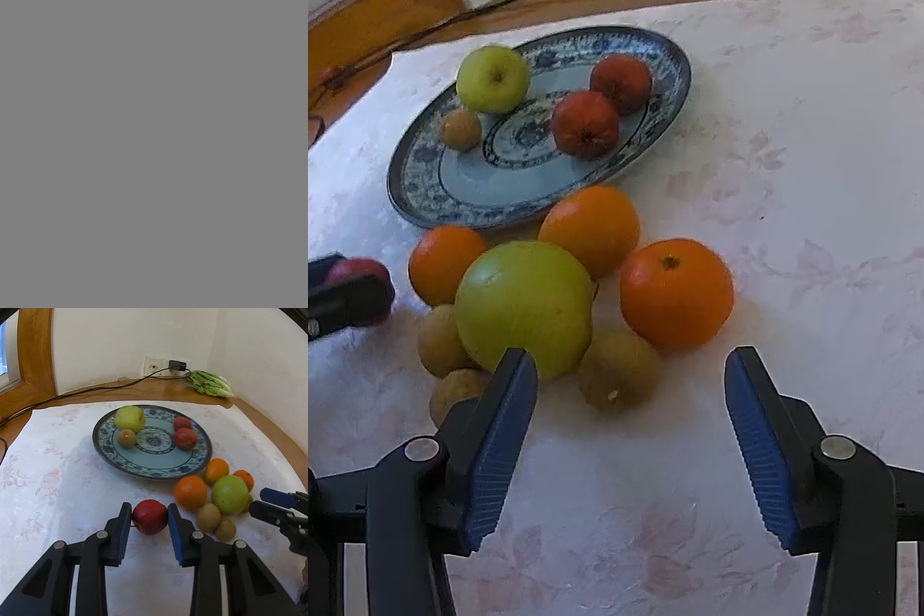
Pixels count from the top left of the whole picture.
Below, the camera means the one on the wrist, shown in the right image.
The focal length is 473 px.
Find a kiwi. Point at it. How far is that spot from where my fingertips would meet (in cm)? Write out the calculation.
Where the fingertips would meet: at (638, 371), depth ≈ 12.9 cm
Kiwi: at (619, 368), depth ≈ 13.2 cm
Ahead = object depth - fingertip depth = 13.2 - 12.9 = 0.3 cm
Right of the fingertips ≈ -0.6 cm
Down from the fingertips ≈ 0.0 cm
Distance = √(ahead² + right² + down²) = √(0.3² + (-0.6)² + 0.0²) = 0.7 cm
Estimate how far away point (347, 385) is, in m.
0.174
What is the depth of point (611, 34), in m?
0.280
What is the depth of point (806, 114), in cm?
20.9
